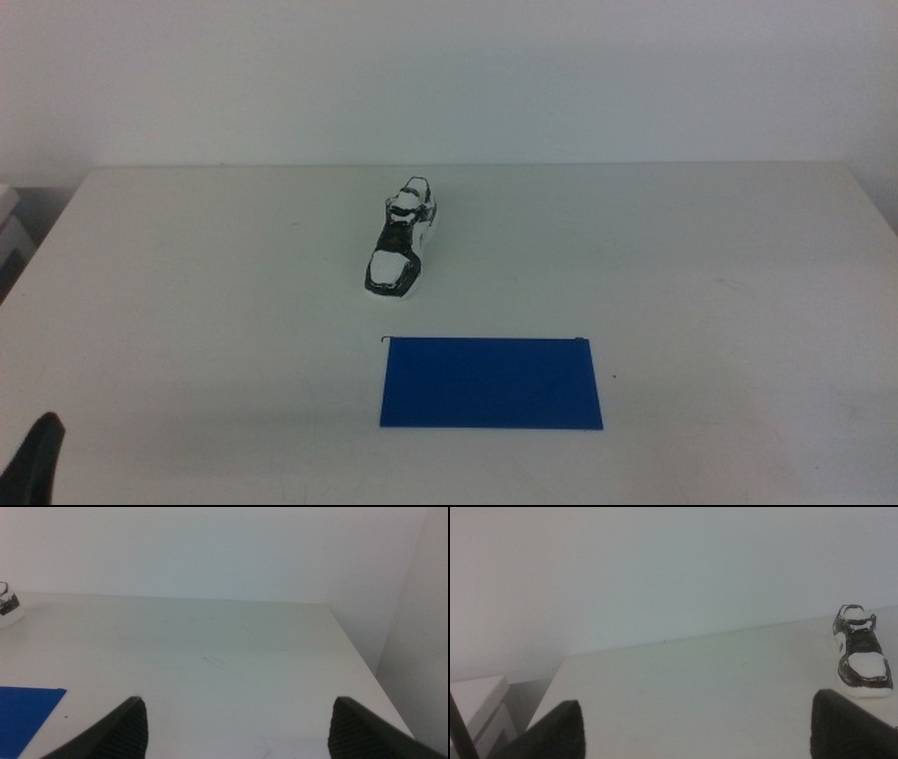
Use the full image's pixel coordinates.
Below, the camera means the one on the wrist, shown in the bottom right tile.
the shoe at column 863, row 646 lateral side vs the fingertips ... Right
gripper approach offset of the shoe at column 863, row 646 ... 30.9 centimeters
